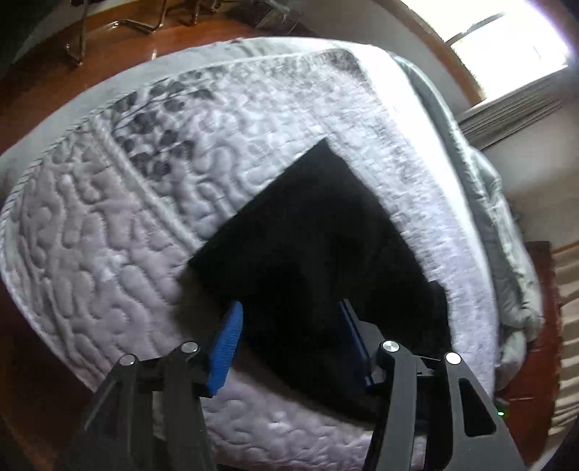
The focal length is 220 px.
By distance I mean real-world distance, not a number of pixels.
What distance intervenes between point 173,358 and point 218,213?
108 millimetres

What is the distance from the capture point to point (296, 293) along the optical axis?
15.0cm

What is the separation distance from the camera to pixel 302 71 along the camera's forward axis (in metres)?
0.290

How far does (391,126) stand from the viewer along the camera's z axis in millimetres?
430

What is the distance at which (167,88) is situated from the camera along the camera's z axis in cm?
14.1

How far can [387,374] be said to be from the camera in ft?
0.212

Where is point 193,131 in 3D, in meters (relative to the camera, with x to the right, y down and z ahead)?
(-0.077, -0.092, 0.150)

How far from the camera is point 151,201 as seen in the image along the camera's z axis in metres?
0.126

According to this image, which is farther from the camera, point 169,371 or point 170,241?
point 170,241

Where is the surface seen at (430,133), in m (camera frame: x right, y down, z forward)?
(0.664, -0.528, 0.791)

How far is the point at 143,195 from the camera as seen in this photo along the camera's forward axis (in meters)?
0.123

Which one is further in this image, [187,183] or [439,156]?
[439,156]

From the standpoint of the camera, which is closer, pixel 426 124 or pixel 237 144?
pixel 237 144

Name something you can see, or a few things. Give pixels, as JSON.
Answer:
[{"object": "pants", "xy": [318, 260]}]

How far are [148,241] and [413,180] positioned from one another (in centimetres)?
45.2

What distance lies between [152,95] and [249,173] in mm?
119

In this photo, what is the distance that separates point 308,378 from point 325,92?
389 millimetres

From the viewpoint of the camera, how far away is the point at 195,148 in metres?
0.148
